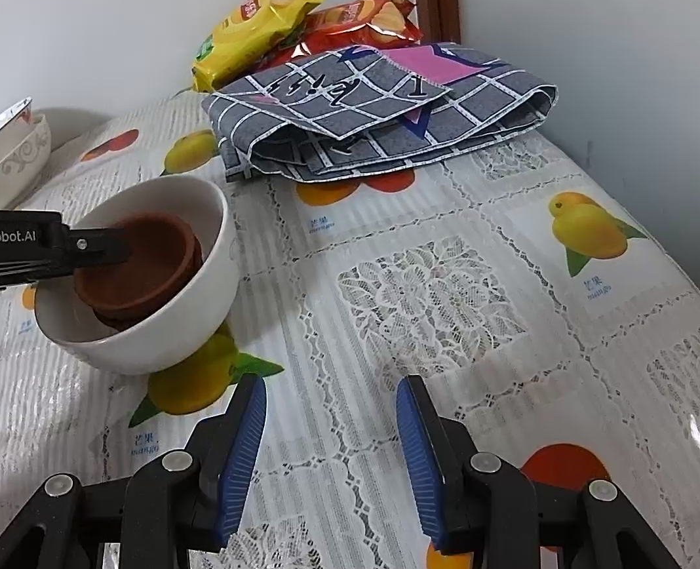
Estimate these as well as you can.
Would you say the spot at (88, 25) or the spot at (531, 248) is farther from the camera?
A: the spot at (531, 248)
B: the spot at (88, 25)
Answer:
B
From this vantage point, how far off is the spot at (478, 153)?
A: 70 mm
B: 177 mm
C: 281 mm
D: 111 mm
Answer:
C
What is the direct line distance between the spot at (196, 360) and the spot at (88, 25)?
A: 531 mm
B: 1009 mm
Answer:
A
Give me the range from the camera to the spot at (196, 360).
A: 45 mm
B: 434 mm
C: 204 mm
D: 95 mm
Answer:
C
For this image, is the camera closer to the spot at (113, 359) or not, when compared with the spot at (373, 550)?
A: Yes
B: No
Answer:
B
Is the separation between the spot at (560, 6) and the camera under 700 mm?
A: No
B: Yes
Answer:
B
